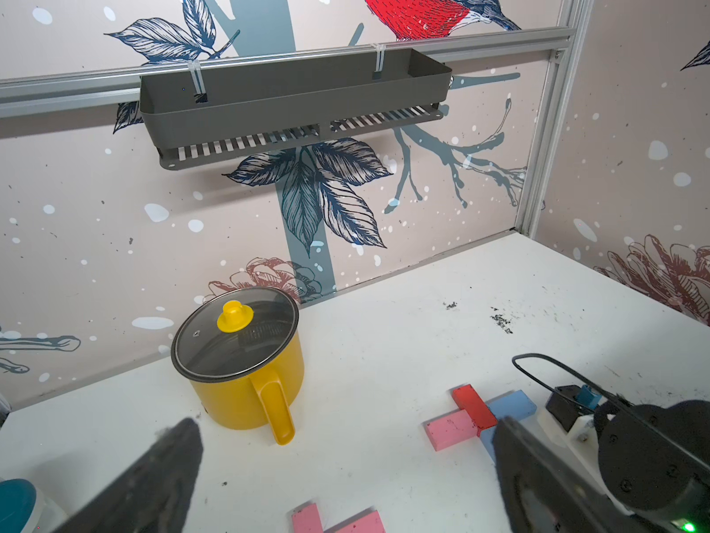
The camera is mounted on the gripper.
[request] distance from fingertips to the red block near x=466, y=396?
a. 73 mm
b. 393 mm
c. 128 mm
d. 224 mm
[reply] b
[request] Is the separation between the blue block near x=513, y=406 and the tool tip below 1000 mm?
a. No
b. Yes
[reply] b
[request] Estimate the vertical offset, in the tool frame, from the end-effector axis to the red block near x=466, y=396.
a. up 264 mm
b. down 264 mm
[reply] b
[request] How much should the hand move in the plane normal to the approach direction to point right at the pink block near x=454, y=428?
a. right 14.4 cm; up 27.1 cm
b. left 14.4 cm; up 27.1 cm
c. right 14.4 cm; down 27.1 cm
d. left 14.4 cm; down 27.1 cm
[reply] c
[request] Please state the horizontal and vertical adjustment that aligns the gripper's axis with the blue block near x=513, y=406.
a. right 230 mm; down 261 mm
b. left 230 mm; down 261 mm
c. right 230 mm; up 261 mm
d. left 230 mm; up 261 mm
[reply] a
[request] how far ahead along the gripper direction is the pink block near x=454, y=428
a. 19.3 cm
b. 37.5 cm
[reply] a
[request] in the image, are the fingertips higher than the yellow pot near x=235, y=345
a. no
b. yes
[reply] a
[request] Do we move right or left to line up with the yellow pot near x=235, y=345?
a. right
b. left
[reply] b
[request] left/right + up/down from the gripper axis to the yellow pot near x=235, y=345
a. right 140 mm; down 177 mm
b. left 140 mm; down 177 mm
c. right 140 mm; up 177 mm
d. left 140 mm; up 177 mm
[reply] b
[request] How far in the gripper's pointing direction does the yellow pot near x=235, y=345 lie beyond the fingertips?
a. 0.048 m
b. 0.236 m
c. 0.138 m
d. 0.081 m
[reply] b
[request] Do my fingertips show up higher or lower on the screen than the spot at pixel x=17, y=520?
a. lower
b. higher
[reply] b
